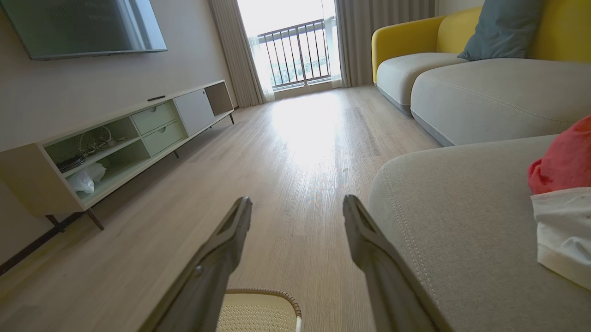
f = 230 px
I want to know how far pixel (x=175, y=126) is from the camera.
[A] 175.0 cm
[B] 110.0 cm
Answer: [A]
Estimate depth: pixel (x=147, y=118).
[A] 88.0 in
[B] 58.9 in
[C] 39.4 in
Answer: [B]
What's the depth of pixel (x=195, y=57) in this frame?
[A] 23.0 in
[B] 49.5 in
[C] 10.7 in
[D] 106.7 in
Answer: [D]
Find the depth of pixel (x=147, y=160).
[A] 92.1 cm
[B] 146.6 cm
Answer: [B]
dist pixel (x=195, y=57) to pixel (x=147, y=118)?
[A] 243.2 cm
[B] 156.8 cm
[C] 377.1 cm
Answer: [B]
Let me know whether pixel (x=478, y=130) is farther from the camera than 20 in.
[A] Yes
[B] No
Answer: [A]
